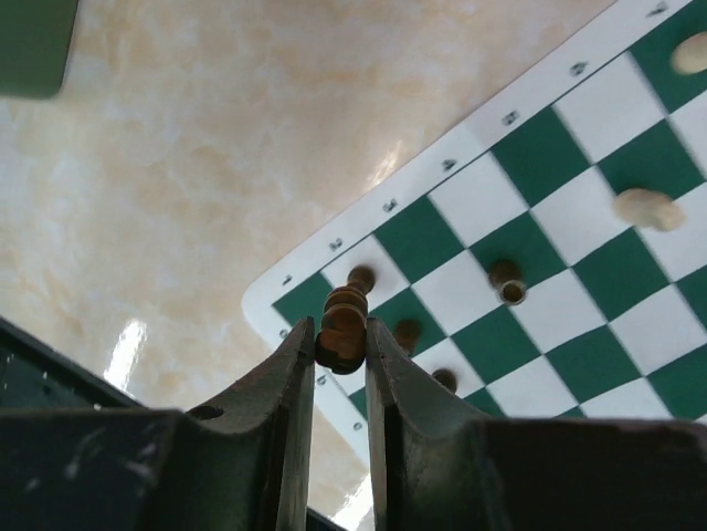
- In this picture, how far from the camera is point (x=146, y=118) (millimetres)? Write numbers in words.
- two hundred forty-eight millimetres
- What's the z-distance of point (x=381, y=28) from the camera (millimetres)? Write numbers in words.
- two hundred fourteen millimetres
- What's the length of the vector from point (x=239, y=177) to point (x=360, y=155) (millimetres)? Write numbers in words.
- seventy-one millimetres
- What's the camera's distance to point (x=340, y=68) (millimetres)? Write numbers in words.
- two hundred twenty-two millimetres
- What is the range offset of point (x=117, y=238) behind point (x=360, y=155) (millimetres)? Write numbers in words.
- thirty-nine millimetres
